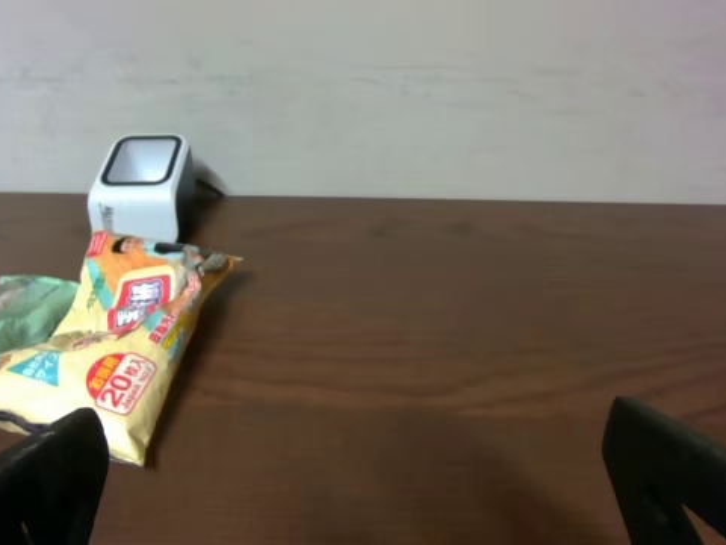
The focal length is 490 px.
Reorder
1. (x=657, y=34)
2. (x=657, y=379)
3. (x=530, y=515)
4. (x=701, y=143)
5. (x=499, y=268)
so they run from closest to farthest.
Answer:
(x=530, y=515) < (x=657, y=379) < (x=499, y=268) < (x=657, y=34) < (x=701, y=143)

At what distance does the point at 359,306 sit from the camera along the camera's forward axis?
1.362 ft

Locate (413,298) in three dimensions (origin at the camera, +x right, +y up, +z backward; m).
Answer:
(0.043, -0.023, -0.424)

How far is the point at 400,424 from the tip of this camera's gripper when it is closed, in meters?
0.224

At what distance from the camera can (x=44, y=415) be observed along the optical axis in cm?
26.4

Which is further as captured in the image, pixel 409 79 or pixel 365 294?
pixel 409 79

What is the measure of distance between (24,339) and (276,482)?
22.4 cm

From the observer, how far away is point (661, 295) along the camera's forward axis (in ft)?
1.419

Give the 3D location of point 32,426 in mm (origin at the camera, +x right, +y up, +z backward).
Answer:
(-185, -86, -265)

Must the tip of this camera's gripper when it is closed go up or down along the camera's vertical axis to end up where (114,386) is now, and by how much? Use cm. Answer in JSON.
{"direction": "down", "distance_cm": 3.1}

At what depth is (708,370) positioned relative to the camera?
0.353 m

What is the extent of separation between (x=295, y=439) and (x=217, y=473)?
4.9cm

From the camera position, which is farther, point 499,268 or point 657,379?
point 499,268

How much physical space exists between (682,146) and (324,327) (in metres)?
0.473

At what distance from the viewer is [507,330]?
0.389 meters

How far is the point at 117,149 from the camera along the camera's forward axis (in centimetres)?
51.6

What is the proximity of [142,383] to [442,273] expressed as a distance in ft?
0.909

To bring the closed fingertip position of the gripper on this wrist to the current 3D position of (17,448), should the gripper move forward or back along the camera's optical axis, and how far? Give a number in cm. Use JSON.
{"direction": "back", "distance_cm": 2.2}

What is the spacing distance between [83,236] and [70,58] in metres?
0.207

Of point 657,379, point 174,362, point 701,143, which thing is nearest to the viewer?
point 174,362

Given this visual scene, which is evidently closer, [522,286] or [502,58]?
[522,286]

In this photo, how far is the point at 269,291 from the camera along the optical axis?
0.435m

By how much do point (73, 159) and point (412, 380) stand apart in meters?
0.524

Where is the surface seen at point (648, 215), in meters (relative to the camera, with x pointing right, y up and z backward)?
(0.327, 0.065, -0.572)

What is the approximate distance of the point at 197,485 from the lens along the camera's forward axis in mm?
271

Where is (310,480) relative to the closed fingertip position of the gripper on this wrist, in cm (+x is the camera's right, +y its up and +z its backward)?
(-2.6, -8.2, -18.0)

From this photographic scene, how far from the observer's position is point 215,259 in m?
0.397
